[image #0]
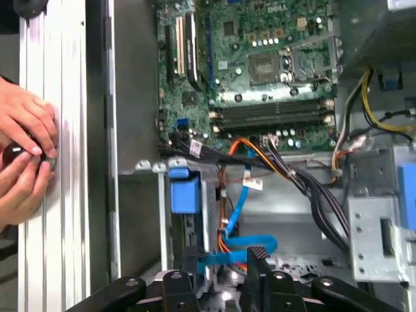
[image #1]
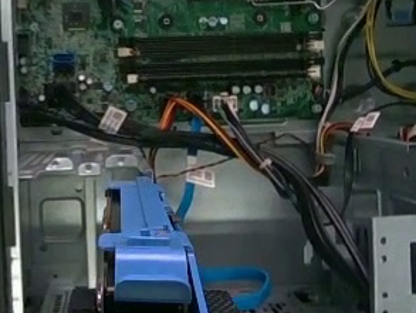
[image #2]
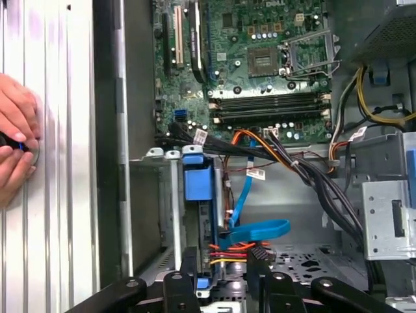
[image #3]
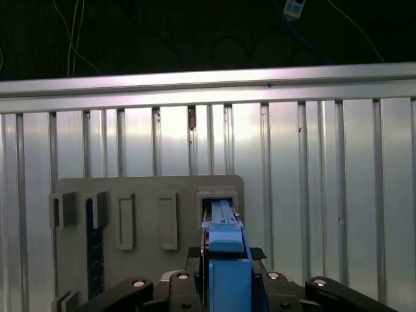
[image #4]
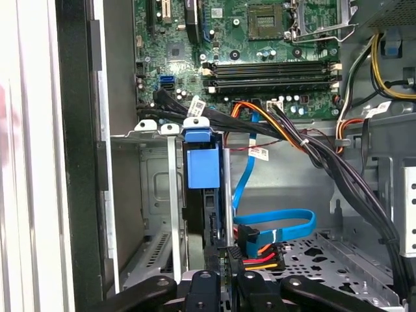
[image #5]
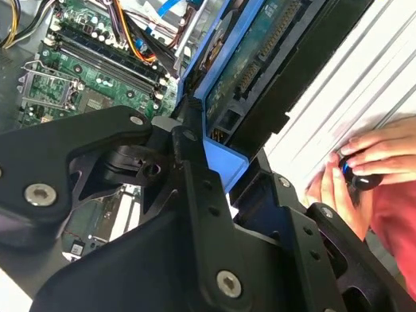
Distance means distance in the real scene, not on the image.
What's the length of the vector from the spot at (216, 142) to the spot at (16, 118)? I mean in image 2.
31.9 cm

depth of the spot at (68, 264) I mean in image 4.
34.3 cm

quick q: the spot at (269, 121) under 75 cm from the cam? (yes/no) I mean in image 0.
yes

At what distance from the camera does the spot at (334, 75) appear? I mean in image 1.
47.0 cm

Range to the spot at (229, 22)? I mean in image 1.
45.5 cm

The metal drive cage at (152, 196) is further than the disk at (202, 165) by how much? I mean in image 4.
15.7 cm

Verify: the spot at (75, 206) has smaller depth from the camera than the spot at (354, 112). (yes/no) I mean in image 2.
no

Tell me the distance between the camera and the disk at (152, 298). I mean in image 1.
12.8 cm

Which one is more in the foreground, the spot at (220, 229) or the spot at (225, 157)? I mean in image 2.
the spot at (220, 229)

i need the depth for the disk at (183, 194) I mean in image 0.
23.1 cm

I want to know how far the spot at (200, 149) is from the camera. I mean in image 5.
11.4 cm

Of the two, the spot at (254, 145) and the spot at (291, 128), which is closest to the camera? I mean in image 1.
the spot at (254, 145)

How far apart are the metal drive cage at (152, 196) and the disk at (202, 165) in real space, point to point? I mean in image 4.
17.5 cm

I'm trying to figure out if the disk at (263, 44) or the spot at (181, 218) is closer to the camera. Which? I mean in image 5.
the spot at (181, 218)

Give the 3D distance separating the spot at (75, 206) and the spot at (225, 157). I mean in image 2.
26.3 cm

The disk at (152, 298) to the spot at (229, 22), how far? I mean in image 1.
35.7 cm

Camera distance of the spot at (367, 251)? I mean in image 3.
27.4 cm

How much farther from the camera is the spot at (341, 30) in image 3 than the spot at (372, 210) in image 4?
87.8 cm

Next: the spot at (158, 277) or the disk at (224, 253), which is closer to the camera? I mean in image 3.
the disk at (224, 253)

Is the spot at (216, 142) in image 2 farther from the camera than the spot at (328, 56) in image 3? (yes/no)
no

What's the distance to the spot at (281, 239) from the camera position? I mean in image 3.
27.9 cm

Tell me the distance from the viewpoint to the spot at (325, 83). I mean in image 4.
29.1 cm

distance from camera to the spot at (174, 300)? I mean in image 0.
9.1 cm

